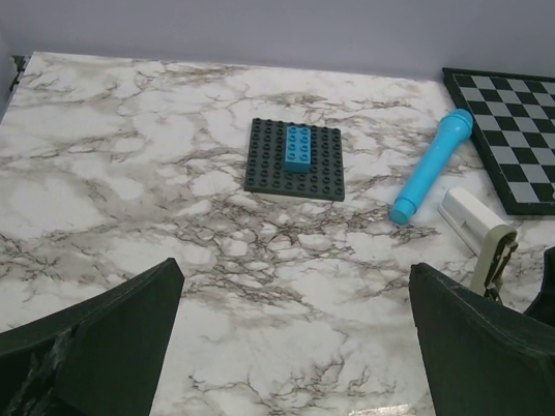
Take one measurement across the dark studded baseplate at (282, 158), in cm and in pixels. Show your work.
Actual size ≈ 12.5 cm
Opposite edges: (248, 154), (342, 165)
Size in pixels = √((342 − 248)² + (165 − 154)²) = 95 px
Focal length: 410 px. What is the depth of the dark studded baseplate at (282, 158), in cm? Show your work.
Distance from the camera = focal length × actual size / size in pixels = 410 × 12.5 / 95 = 53.9 cm
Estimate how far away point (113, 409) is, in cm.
9.9
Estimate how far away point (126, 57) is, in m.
0.63
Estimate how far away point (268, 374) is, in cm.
38.6
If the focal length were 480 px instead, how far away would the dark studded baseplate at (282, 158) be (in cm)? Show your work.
Distance from the camera = focal length × actual size / size in pixels = 480 × 12.5 / 95 = 63.2 cm
